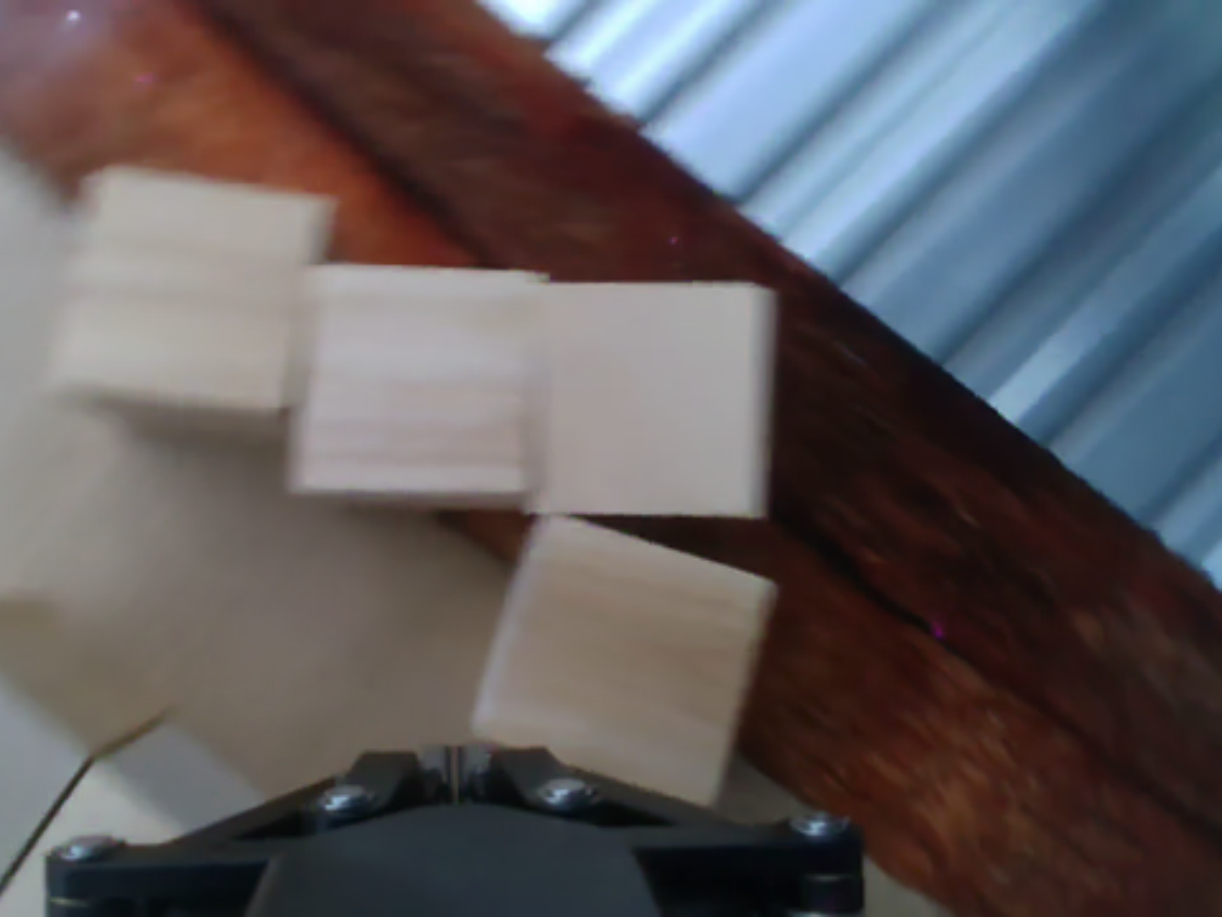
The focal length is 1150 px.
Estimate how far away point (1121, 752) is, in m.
0.341
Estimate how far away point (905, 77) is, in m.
0.357
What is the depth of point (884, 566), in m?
0.347
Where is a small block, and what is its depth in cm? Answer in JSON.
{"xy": [635, 622], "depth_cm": 28.9}
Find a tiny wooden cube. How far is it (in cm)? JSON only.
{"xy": [413, 416], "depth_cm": 29.4}
